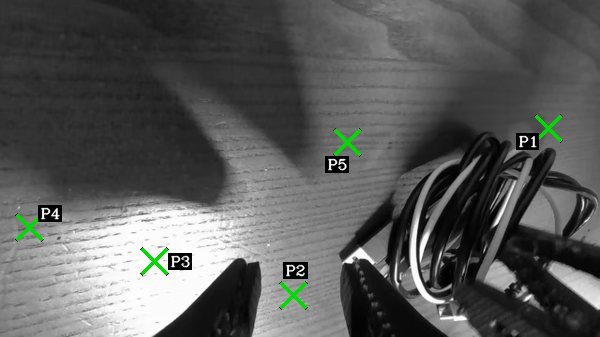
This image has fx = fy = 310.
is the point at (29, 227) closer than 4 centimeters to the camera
no
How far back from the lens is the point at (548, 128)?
20.3 centimeters
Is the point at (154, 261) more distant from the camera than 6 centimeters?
yes
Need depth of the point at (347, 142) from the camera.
12.4 centimeters
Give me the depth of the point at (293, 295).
14.9 centimeters
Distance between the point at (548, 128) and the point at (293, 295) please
19.9 centimeters
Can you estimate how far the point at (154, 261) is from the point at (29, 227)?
3.6 centimeters
